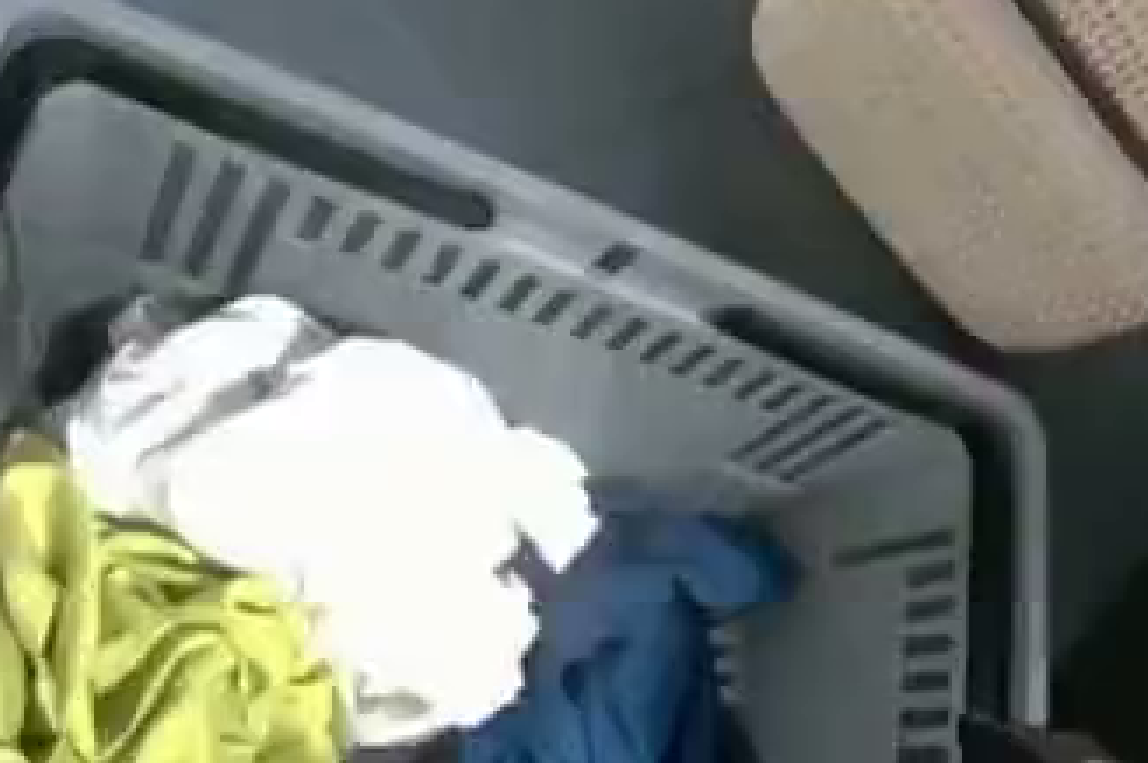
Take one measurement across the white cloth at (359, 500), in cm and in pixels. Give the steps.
True size: about 19.1 cm
Edges: (175, 333), (522, 648)
Apparent size = sqrt((522 - 175)^2 + (648 - 333)^2) = 469 px
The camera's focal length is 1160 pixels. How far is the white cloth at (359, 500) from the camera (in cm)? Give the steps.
Depth = focal length * true size / apparent size = 1160 * 19.1 / 469 = 47.2 cm
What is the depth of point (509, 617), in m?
0.51
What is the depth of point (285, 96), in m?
0.38
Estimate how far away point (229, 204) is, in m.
0.42
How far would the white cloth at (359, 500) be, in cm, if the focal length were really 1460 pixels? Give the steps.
Depth = focal length * true size / apparent size = 1460 * 19.1 / 469 = 59.5 cm
